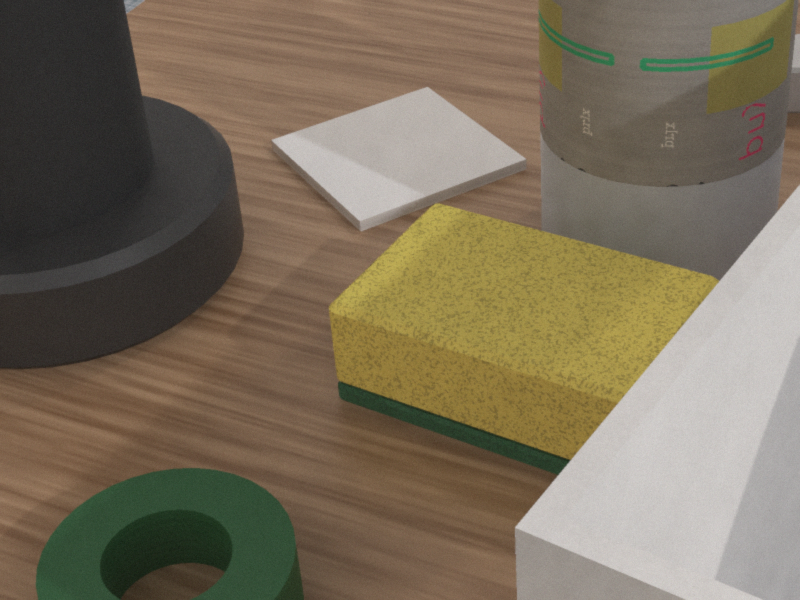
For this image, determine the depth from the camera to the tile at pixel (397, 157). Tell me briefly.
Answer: It's about 527 mm away.
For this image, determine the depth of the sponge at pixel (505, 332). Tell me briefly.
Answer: It's about 391 mm away.
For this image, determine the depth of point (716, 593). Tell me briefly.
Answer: It's about 201 mm away.
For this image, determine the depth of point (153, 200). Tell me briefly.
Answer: It's about 456 mm away.
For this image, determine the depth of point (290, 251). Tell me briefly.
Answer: It's about 491 mm away.
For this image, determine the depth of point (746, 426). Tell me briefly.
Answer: It's about 281 mm away.
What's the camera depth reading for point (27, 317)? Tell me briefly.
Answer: I'd estimate 432 mm.
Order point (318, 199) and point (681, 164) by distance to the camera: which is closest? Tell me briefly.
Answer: Closer: point (681, 164)
